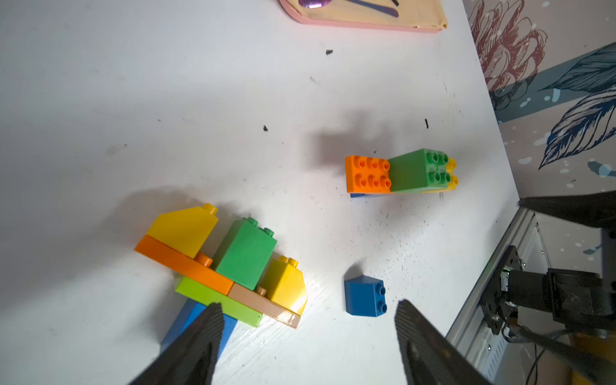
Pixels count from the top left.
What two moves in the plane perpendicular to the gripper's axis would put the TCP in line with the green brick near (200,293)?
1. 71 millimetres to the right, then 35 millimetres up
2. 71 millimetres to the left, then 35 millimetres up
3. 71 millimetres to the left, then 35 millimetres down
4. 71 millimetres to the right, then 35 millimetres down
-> 3
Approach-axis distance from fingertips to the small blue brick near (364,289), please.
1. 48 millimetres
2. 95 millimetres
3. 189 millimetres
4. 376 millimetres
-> 2
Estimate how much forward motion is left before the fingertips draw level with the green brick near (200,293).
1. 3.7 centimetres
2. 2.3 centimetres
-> 1
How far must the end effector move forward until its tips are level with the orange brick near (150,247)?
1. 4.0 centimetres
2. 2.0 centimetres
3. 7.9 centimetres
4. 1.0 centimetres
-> 1
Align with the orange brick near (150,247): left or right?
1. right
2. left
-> 2
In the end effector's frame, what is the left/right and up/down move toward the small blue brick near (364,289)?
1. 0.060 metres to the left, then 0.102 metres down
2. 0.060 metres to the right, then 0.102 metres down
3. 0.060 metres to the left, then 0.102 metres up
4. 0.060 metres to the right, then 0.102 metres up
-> 2
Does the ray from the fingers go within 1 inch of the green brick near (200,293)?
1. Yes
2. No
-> 2
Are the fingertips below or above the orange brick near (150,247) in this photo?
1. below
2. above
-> 1
